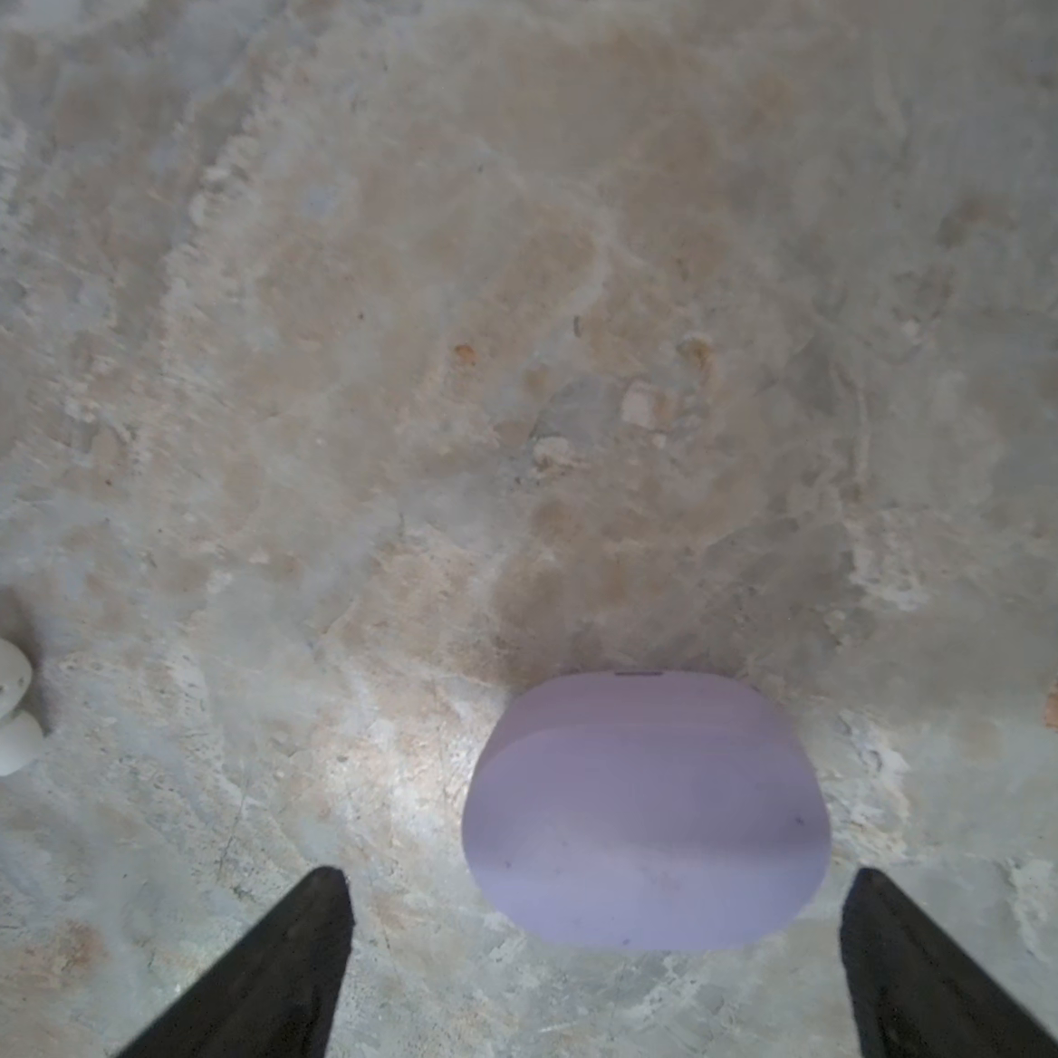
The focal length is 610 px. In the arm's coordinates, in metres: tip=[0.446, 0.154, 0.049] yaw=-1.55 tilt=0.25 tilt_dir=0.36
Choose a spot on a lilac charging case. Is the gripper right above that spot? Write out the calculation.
Lilac charging case: at (647, 825)
Going straight down, the gripper lands at: (575, 907)
Gap right in the picture ≈ 0.010 m
Gap up in the picture ≈ 0.014 m
Picture right, in the arm's axes = (cos(yaw), sin(yaw)) = (cos(-1.55), sin(-1.55)) = (0.021, -1.000)
Picture up, in the arm's axes = (-sin(yaw), cos(yaw)) = (1.000, 0.021)
Move = gap right * picture right + gap up * picture up = 0.010 * (0.021, -1.000) + 0.014 * (1.000, 0.021) = (0.014, -0.010) m
Target = tip + move = (0.446, 0.154) + (0.014, -0.010) = (0.460, 0.144) m
Length of the move = sqrt(0.014^2 + (-0.010)^2) = 0.017 m
Lined up (within 0.02 m)? 0.017 < 0.02, so yes
